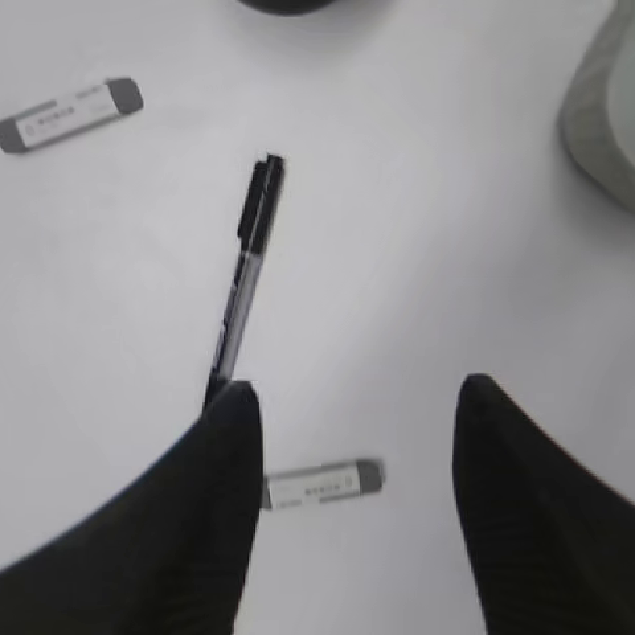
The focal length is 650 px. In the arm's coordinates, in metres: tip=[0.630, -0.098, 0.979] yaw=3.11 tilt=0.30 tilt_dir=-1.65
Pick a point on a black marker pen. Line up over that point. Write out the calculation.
Black marker pen: at (242, 279)
Spot straight below the gripper: (347, 293)
Offset right in the picture ≈ -0.049 m
Offset up in the picture ≈ 0.008 m
Picture right, in the arm's axes = (cos(yaw), sin(yaw)) = (cos(3.11), sin(3.11)) = (-1.000, 0.032)
Picture up, in the arm's axes = (-sin(yaw), cos(yaw)) = (-0.032, -1.000)
Move = offset right × picture right + offset up × picture up = -0.049 × (-1.000, 0.032) + 0.008 × (-0.032, -1.000) = (0.049, -0.010) m
Target = tip + move = (0.630, -0.098) + (0.049, -0.010) = (0.679, -0.108) m
Distance to move = √(0.049² + (-0.010)²) = 0.050 m
Lined up before moving (within 0.02 m)? 0.050 ≥ 0.02, so no
